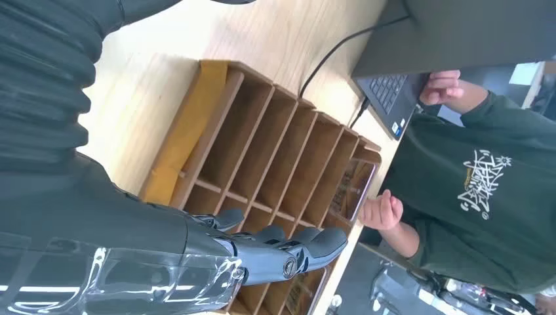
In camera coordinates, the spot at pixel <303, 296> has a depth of 10 inches.
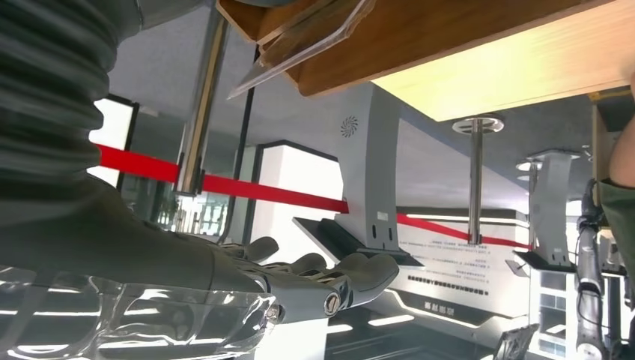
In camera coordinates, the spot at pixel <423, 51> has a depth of 4 inches.
